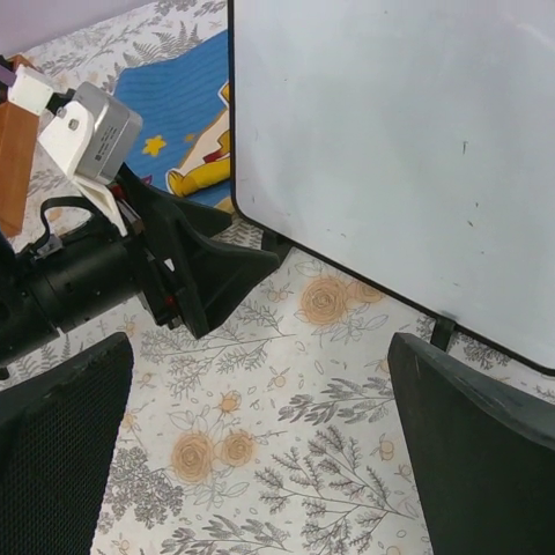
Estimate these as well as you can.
**Question:** What's the lateral misalignment of the whiteboard seen at (475, 135) relative to the jaws? [centimeters]
**Answer:** 11.8 right

**Question:** distance camera the whiteboard seen at (475, 135)
[centimeters]
**Answer:** 27.8

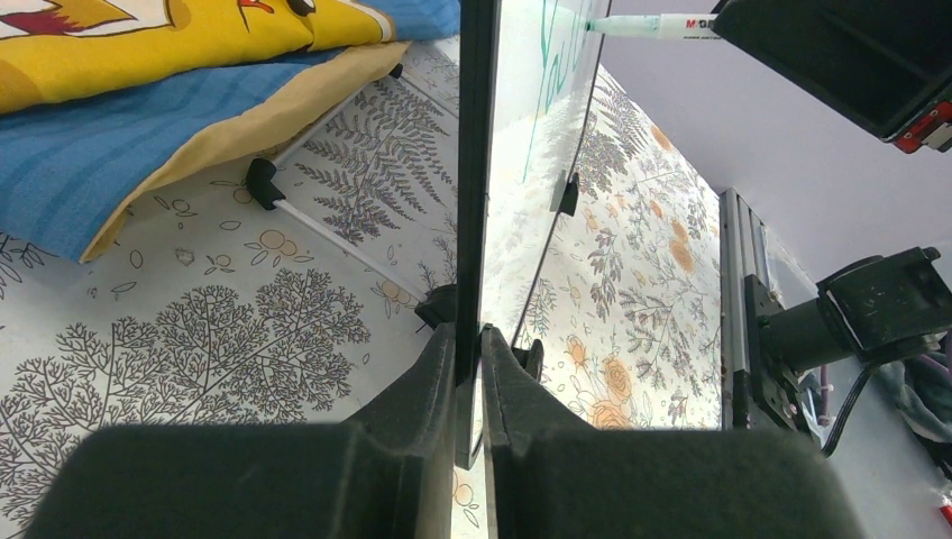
**Question:** What's the lateral misalignment of the marker seen at (669, 25) relative to the jaws? [centimeters]
**Answer:** 8.5 right

**Question:** distance camera the marker seen at (669, 25)
[centimeters]
**Answer:** 20.7

